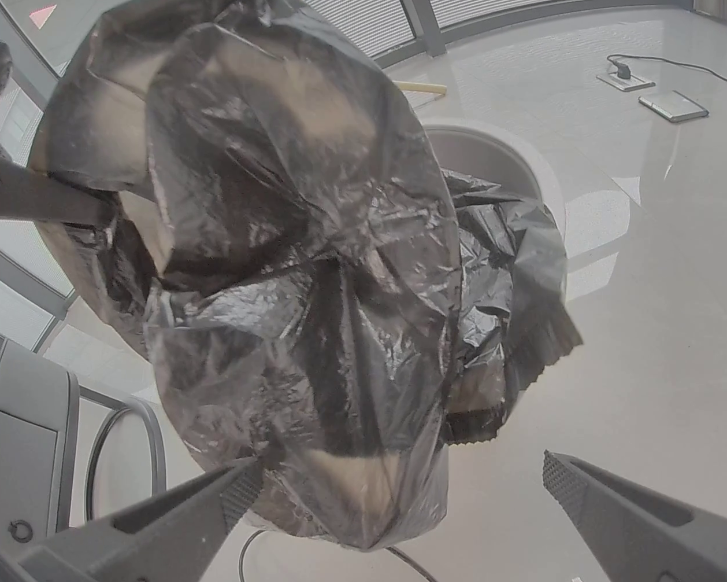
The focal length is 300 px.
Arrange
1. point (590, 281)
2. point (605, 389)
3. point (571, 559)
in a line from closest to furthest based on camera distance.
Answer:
point (571, 559)
point (605, 389)
point (590, 281)

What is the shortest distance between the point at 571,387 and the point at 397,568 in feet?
0.914

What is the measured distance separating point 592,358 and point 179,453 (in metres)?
0.700

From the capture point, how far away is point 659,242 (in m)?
0.293

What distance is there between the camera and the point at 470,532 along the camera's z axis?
0.776 feet

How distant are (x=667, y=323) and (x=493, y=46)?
114.3 cm

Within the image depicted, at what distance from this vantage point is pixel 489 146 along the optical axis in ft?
0.591

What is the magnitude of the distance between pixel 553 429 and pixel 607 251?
0.828 feet

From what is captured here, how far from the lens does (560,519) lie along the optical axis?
0.204 meters

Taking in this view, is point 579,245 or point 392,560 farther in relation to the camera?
point 579,245

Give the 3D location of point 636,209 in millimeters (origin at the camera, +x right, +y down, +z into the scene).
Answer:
(403, -132, 334)

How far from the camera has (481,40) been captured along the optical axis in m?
0.953

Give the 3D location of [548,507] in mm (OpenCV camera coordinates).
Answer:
(179, 213, 216)

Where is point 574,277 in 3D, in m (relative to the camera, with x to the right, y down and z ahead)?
(0.273, -0.021, 0.332)

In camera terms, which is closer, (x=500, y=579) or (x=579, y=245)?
(x=500, y=579)

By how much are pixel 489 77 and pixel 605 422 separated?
927mm

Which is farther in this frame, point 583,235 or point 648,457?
point 583,235

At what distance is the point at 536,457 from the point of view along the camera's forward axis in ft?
0.816

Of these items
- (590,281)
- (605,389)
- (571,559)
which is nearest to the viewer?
(571,559)

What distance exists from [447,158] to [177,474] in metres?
0.663

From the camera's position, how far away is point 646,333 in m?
0.252

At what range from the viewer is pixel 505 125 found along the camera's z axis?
0.573 m

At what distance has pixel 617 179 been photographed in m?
0.375
